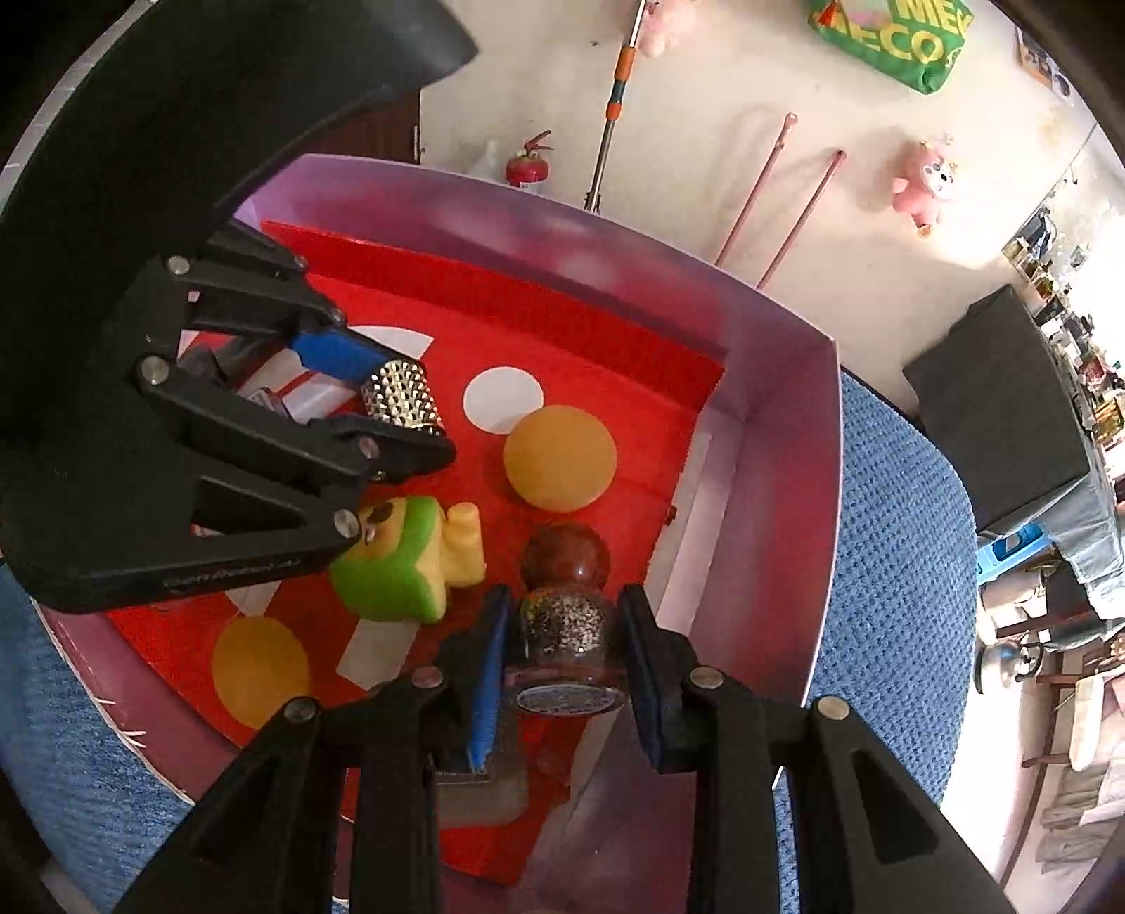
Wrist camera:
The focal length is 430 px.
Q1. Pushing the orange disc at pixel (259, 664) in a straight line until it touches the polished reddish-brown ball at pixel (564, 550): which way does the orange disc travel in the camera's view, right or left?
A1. right

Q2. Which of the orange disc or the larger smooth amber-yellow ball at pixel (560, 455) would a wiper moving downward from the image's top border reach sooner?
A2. the larger smooth amber-yellow ball

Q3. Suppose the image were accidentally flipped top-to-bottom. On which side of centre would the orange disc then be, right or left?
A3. left

